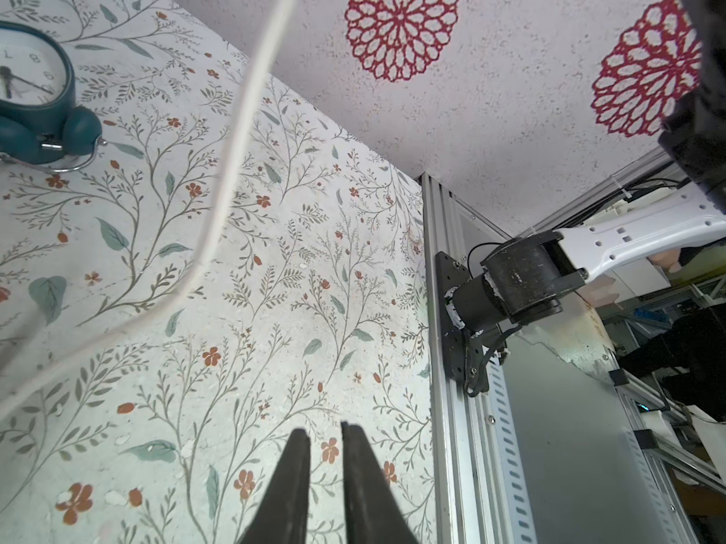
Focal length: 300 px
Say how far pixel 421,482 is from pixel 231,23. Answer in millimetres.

Somewhere around 663 millimetres.

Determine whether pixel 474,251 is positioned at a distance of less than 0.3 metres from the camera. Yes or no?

No

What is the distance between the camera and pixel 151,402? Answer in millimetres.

The depth is 192 millimetres.

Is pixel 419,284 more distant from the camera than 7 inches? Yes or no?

Yes

